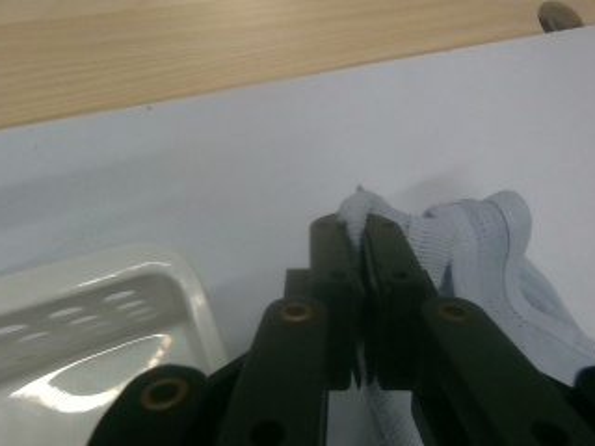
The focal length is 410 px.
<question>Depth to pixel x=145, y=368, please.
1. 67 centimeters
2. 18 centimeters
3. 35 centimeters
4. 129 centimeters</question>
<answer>2</answer>
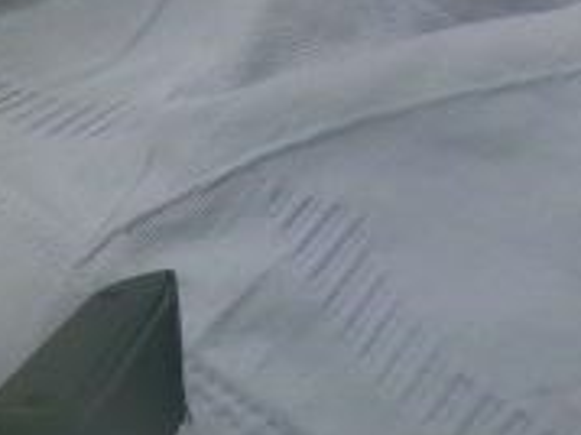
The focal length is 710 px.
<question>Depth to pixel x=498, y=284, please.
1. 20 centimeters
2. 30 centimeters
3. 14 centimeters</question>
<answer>3</answer>
